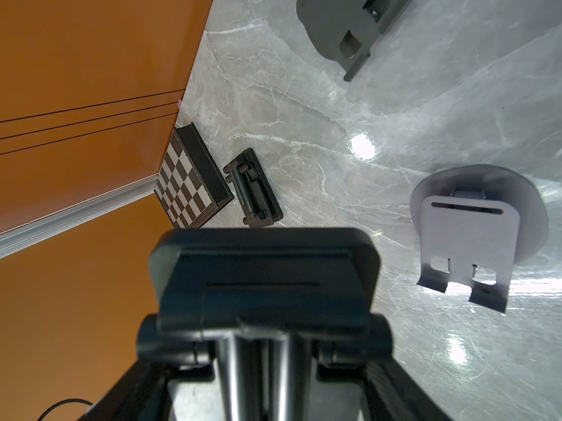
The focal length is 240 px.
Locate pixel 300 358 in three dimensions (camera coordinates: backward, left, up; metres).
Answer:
(-0.063, -0.005, -0.036)

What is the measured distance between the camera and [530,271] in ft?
0.649

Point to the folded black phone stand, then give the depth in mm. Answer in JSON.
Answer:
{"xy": [256, 192], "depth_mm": 360}

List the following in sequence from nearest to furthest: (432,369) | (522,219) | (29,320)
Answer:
(522,219) < (432,369) < (29,320)

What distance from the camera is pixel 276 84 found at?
28.0cm

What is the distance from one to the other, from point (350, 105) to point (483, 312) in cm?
22.0

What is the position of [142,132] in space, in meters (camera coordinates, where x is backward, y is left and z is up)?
(-0.494, 0.302, 0.159)

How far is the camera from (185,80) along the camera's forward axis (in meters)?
0.422

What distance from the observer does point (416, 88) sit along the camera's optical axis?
19.3 centimetres

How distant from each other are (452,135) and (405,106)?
4.2 centimetres

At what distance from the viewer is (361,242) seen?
71 millimetres

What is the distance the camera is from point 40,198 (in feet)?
1.610

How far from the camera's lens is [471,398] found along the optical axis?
0.914ft

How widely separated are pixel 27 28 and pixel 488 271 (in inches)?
18.84

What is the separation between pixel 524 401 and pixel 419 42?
0.317 meters

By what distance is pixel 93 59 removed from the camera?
0.922ft

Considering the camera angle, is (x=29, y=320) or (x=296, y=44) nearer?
(x=296, y=44)

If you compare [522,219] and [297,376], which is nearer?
[297,376]
